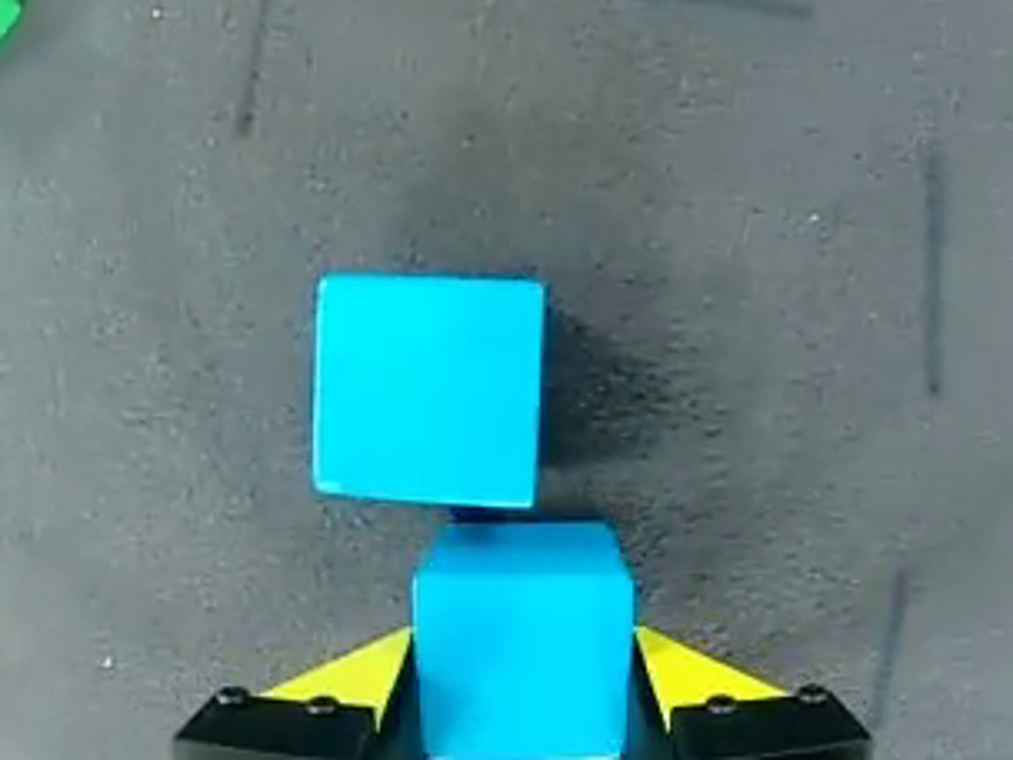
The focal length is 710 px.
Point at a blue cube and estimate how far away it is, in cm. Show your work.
Pixel: (428, 371)
Edge pixels: (314, 387), (537, 395)
Apparent span = sqrt((537 - 314)^2 + (395 - 387)^2) = 223 px
Real span: about 3.0 cm
Distance = focal length * real span / apparent span = 710 * 3.0 / 223 = 9.6 cm
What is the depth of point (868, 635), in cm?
12.1
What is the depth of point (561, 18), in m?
0.114
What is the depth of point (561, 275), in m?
0.118
